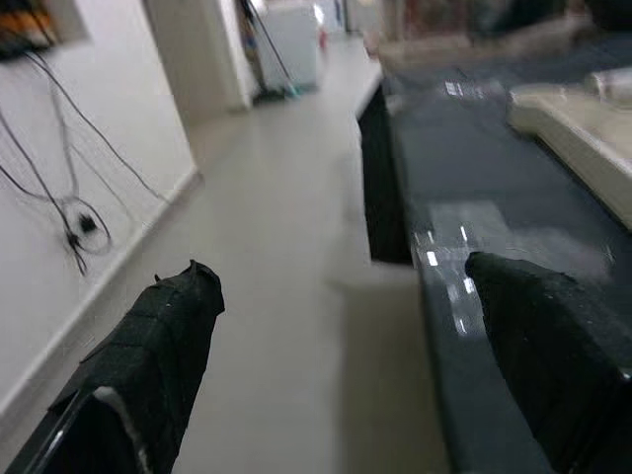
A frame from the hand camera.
the point at (29, 165) z-depth: 1108 mm
z offset the point at (47, 361) from the point at (119, 357): 1057 mm
the point at (88, 228) or the point at (345, 439) nearer camera: the point at (345, 439)
the point at (471, 105) camera depth: 567 mm
camera range to the point at (579, 333): 64 mm
est. distance the point at (29, 165) to the point at (47, 361): 550 mm
Distance (the point at (579, 333), the point at (345, 439)): 888 mm
Distance (the point at (88, 228), the point at (471, 105)): 1251 mm
